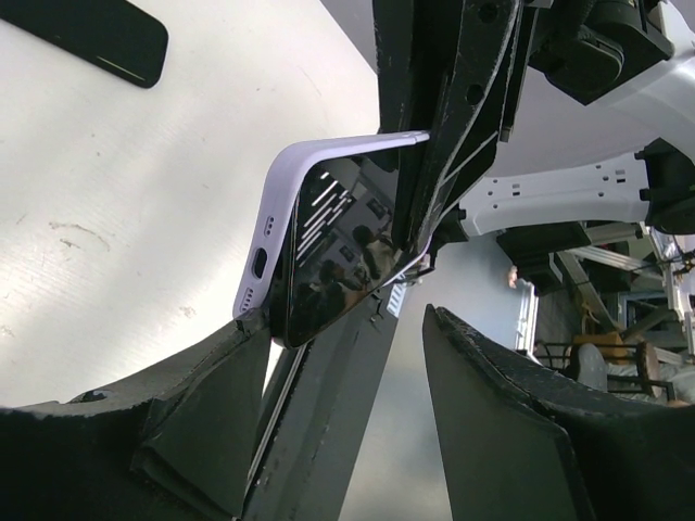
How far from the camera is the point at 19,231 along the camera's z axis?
321 mm

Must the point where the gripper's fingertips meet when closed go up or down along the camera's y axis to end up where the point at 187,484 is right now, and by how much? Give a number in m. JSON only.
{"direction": "down", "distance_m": 0.020}

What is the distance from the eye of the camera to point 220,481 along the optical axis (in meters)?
0.091

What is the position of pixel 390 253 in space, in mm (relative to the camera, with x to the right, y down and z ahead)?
(21, -6, 214)

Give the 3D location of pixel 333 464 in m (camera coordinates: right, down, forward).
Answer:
(-0.017, 0.234, 0.497)

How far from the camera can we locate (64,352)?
328 millimetres

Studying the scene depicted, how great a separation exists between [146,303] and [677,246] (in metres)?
2.676

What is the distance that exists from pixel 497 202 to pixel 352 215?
37.2 centimetres

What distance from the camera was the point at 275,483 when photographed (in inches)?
17.31

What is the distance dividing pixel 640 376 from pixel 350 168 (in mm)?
2513

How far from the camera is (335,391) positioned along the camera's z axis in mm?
519

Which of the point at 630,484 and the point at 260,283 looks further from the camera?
the point at 260,283

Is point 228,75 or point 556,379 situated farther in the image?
point 228,75

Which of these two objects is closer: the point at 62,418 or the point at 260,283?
the point at 62,418

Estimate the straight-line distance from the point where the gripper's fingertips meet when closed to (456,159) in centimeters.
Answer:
12.0

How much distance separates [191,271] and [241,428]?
1.101ft

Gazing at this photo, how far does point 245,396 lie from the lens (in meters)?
0.112

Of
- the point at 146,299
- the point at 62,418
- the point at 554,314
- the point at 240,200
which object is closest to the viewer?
the point at 62,418

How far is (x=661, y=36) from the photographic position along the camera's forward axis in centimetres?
25.7

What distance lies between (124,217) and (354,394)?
0.336m

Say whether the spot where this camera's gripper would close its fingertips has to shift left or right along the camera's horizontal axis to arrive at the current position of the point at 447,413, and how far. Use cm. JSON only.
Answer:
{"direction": "right", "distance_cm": 2.7}

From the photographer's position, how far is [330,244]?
0.162 metres

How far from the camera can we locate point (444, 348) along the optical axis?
11.9 centimetres

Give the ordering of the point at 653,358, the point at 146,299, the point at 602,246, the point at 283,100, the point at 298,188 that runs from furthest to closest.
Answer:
1. the point at 602,246
2. the point at 653,358
3. the point at 283,100
4. the point at 146,299
5. the point at 298,188

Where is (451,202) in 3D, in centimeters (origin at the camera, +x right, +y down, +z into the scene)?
(6.0, -3.6, 24.8)

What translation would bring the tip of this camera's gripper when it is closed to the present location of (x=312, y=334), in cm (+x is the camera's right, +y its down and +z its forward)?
(-1.4, 0.9, 1.7)

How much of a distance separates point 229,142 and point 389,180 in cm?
33.0
